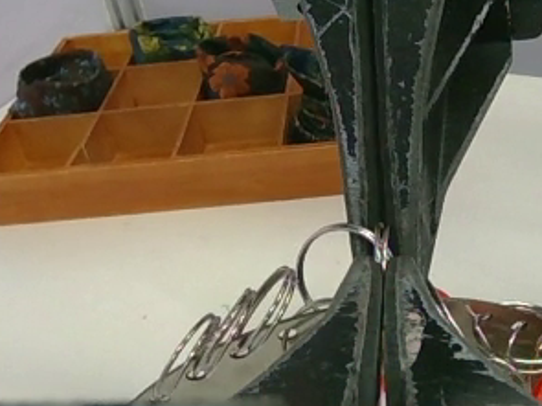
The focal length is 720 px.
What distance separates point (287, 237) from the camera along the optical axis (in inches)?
21.98

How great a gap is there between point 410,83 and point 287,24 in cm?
63.3

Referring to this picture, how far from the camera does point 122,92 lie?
707 millimetres

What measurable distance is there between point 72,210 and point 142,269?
97 millimetres

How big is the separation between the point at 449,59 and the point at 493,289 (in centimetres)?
34.9

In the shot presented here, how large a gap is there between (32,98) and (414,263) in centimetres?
60.2

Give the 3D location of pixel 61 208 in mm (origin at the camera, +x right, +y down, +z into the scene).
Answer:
(-167, 4, 620)

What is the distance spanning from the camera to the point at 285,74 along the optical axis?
2.106ft

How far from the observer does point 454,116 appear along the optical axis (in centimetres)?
17.5

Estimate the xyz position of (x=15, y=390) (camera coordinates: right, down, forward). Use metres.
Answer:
(-0.160, 0.119, 0.493)

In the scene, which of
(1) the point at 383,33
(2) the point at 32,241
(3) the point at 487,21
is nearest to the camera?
(1) the point at 383,33

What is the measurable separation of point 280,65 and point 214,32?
0.483 ft

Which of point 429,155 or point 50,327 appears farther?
point 50,327

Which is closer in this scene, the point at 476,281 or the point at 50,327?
the point at 476,281

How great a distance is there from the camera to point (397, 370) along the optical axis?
8.8 centimetres

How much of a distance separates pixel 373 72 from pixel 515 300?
1.164ft

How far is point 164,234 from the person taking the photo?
1.939 feet

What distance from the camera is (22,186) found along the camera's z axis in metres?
0.608

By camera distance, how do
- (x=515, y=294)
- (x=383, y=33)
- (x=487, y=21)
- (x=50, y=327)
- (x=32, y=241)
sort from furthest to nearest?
(x=32, y=241) > (x=50, y=327) > (x=515, y=294) > (x=487, y=21) > (x=383, y=33)

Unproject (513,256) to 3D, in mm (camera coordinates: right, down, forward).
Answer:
(173, 39, 496)

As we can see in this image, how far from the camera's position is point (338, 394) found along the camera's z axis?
8.1 centimetres

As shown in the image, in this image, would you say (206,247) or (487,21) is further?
(206,247)

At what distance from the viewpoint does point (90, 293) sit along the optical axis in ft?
1.809
